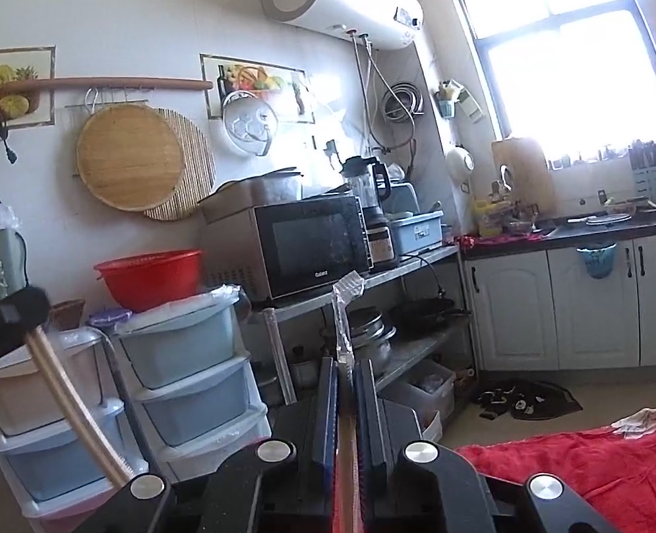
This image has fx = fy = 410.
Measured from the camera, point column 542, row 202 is 203 cm away.
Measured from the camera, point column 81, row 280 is 103 cm away.
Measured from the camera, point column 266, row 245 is 109 cm away.
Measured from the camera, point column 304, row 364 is 141 cm away.
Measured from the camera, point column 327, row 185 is 184 cm away.
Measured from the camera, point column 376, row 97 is 212 cm away.
